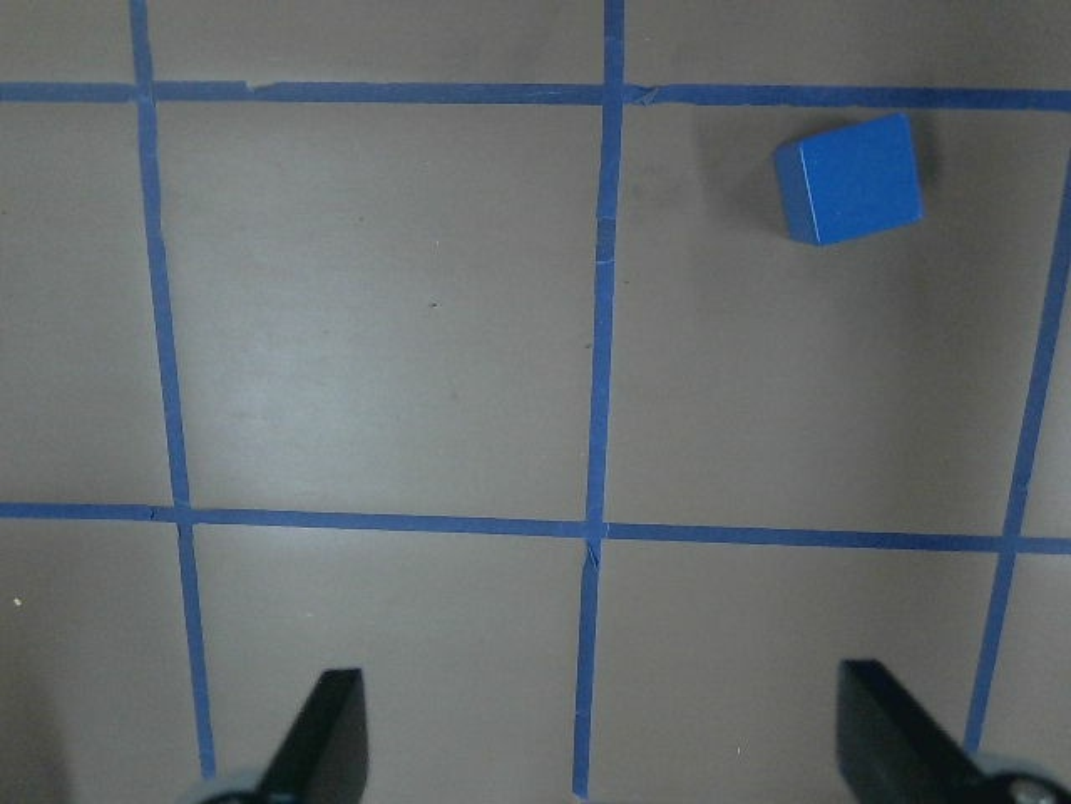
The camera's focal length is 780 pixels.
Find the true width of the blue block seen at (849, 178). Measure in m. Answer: It's about 0.062 m across.
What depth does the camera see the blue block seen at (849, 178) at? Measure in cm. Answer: The depth is 35.3 cm.
